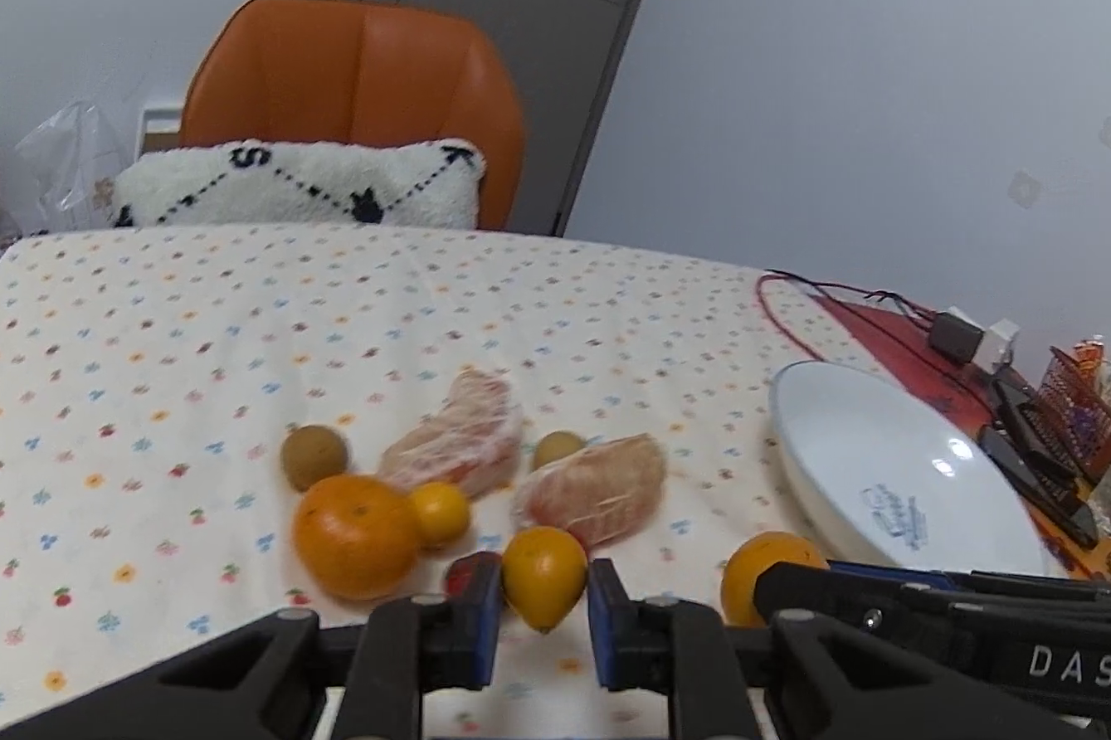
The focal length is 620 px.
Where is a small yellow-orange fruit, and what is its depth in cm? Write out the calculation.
Position in the image: (543, 573)
Opposite edges: (511, 608), (574, 538)
Span in pixels = √((574 − 511)² + (608 − 538)²) = 94 px
Actual span ≈ 2.3 cm
Distance from the camera = focal length × actual span / span in pixels = 620 × 2.3 / 94 = 15.2 cm
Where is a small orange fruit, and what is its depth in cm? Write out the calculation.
Position in the image: (439, 515)
Opposite edges: (432, 481), (451, 545)
Span in pixels = √((451 − 432)² + (545 − 481)²) = 67 px
Actual span ≈ 2.4 cm
Distance from the camera = focal length × actual span / span in pixels = 620 × 2.4 / 67 = 22.2 cm
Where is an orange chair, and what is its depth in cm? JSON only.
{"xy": [358, 81], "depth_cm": 73.6}
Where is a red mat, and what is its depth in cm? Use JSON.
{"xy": [872, 322], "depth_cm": 60.6}
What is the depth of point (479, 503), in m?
0.250
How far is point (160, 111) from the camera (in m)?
1.285
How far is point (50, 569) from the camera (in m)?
0.160
